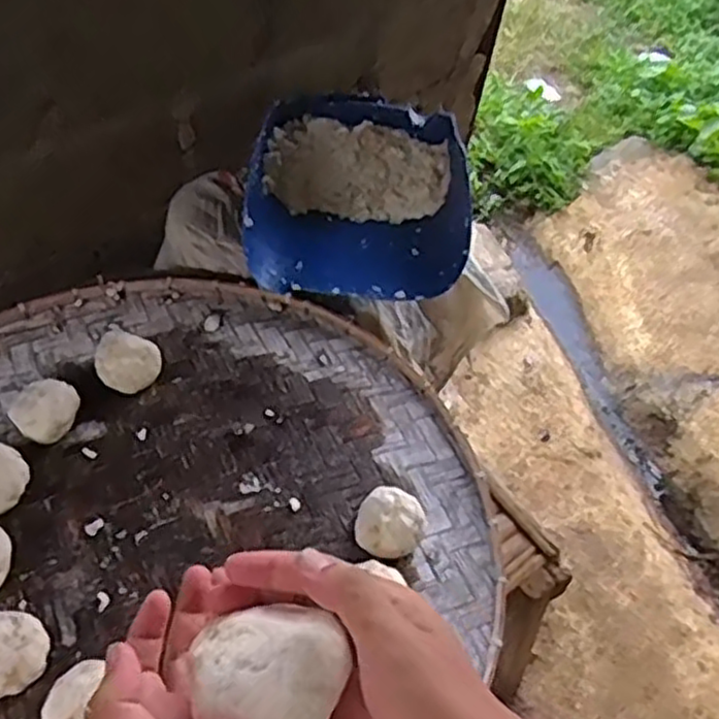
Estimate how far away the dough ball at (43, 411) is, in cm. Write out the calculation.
Opposite edges: (7, 410), (78, 410)
True size ~ 8.2 cm
Size in the image = 78 - 7 = 71 px
Focal length ~ 760 px
Depth = focal length * true size / size in the image = 760 * 8.2 / 71 = 87.8 cm
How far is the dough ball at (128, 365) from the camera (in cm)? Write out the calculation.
Opposite edges: (95, 350), (159, 375)
True size ~ 8.3 cm
Size in the image = sqrt((159 - 95)**2 + (375 - 350)**2) = 69 px
Depth = focal length * true size / size in the image = 760 * 8.3 / 69 = 91.4 cm
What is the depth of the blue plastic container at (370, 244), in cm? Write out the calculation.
Opposite edges: (243, 205), (472, 205)
True size ~ 32.6 cm
Size in the image = 472 - 243 = 229 px
Depth = focal length * true size / size in the image = 760 * 32.6 / 229 = 108.2 cm
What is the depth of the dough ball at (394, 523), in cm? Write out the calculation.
Opposite edges: (388, 485), (388, 560)
True size ~ 7.8 cm
Size in the image = 560 - 485 = 75 px
Depth = focal length * true size / size in the image = 760 * 7.8 / 75 = 79.0 cm
